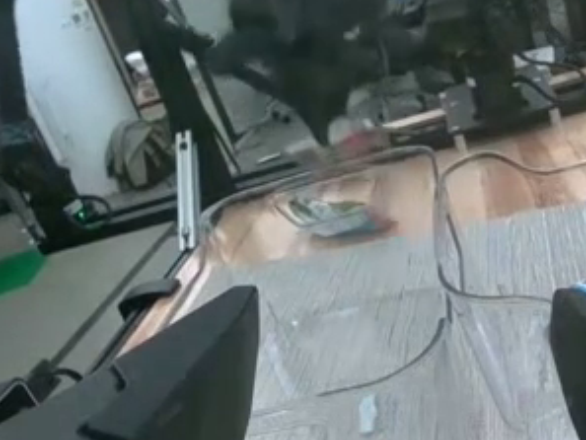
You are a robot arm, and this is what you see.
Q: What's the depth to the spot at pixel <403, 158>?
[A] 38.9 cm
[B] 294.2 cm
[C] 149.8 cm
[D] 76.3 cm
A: D
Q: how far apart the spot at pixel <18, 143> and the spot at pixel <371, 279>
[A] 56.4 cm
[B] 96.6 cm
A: A
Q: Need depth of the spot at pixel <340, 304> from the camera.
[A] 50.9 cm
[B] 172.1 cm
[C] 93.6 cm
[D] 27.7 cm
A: A
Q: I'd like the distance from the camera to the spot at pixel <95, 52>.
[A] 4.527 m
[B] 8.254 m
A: A
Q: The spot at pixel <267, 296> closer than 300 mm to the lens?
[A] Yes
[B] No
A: B
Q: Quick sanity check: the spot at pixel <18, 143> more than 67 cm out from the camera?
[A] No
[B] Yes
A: B
